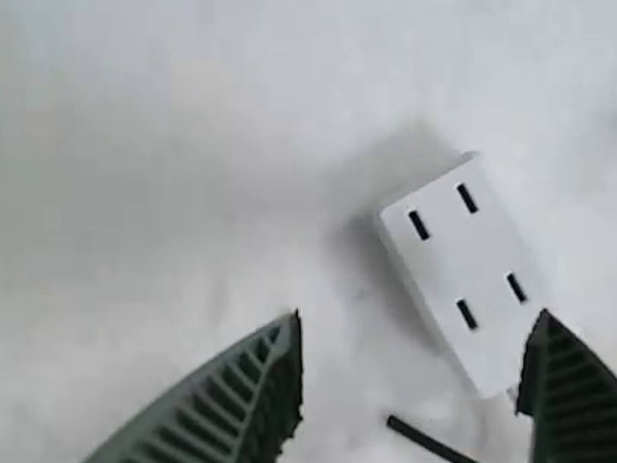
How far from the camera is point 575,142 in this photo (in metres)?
0.164

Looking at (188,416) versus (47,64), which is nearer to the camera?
(188,416)

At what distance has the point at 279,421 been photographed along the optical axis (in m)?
0.113

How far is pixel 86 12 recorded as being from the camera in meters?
0.159

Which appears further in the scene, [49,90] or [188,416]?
[49,90]

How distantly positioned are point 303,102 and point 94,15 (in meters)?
0.052

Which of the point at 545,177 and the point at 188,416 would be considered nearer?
the point at 188,416

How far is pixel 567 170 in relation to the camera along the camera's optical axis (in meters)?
0.165

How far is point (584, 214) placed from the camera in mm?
167

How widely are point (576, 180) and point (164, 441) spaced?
11.6cm

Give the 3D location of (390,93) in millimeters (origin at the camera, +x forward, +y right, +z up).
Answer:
(162, 20, 33)

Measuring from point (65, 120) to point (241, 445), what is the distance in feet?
0.322

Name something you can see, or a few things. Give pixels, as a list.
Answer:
- white rectangular plastic outlet block [455,268]

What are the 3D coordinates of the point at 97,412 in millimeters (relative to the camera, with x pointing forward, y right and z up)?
(177, -53, -45)

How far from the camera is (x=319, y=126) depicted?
0.538ft

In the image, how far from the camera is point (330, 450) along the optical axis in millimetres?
177

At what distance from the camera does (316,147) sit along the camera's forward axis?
16.5cm

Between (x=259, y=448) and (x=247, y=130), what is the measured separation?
0.083 metres
